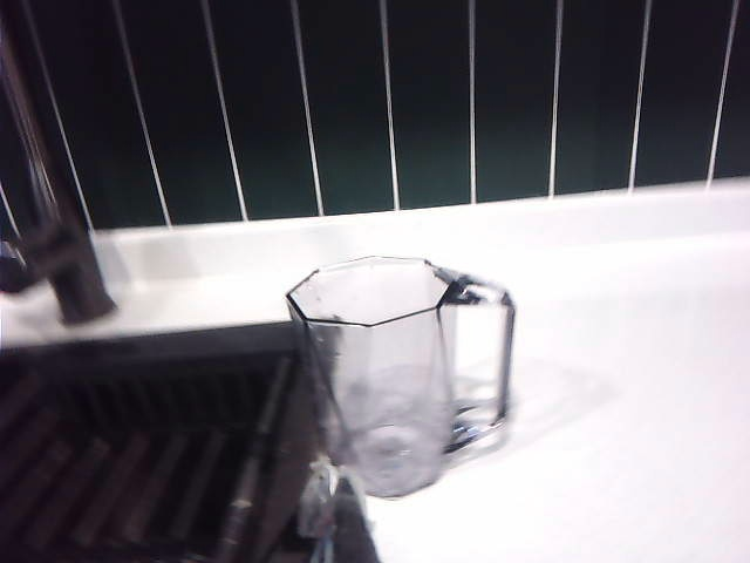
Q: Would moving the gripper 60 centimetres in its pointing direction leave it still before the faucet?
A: No
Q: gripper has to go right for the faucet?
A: No
